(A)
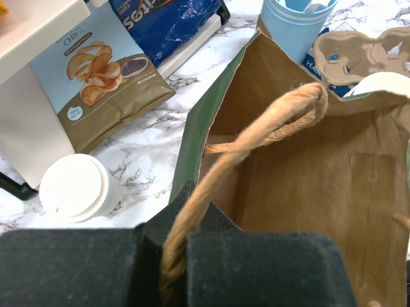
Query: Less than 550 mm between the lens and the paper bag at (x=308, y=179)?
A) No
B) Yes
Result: B)
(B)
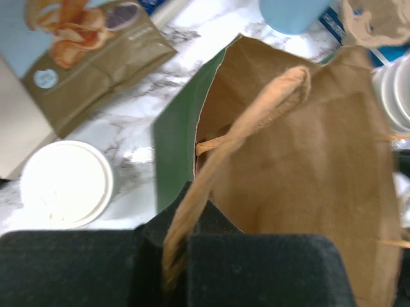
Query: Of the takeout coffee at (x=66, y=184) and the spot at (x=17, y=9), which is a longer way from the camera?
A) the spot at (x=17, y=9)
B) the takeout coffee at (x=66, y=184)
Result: A)
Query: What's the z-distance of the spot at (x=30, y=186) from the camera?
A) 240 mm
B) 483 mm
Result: A)
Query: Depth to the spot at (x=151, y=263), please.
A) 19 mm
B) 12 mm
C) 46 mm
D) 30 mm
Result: C)
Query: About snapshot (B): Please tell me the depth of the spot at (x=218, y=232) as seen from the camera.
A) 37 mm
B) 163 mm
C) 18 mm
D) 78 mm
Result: D)
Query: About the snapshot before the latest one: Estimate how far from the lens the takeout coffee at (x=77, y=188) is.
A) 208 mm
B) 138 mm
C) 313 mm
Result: C)
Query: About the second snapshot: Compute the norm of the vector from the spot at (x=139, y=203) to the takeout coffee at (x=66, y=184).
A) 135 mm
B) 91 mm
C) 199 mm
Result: A)
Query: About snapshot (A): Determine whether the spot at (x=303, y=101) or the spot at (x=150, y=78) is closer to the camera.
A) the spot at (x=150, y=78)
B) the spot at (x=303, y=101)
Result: B)
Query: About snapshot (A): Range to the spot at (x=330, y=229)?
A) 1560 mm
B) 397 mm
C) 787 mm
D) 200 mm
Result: D)
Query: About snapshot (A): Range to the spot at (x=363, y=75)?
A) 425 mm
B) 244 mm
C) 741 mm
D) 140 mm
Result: A)
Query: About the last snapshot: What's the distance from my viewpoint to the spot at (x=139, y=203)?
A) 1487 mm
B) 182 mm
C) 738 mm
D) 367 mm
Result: D)
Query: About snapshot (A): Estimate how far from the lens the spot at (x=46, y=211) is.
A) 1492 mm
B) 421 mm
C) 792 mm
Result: B)
